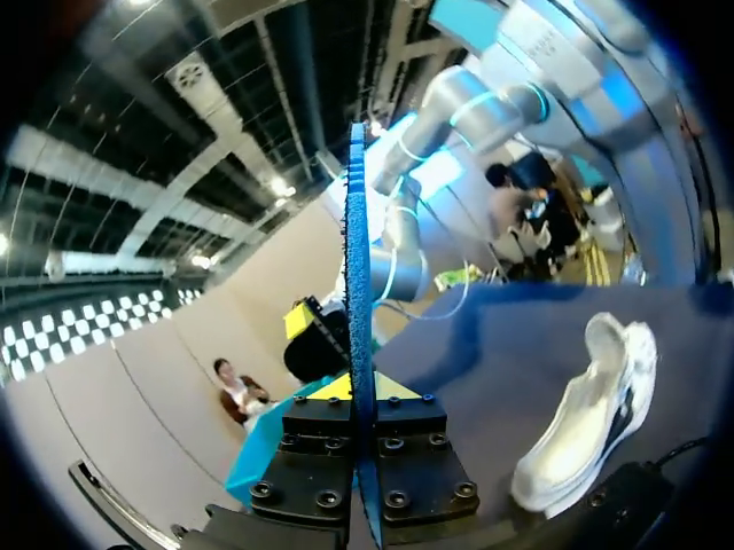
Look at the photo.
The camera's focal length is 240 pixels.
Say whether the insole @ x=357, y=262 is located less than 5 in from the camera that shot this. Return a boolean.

true

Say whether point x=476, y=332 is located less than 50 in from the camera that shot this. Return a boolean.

true

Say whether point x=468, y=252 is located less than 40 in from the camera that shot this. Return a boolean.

false

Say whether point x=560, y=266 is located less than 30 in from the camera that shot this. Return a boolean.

false

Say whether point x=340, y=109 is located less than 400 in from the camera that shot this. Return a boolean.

true

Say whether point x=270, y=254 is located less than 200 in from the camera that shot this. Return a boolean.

true

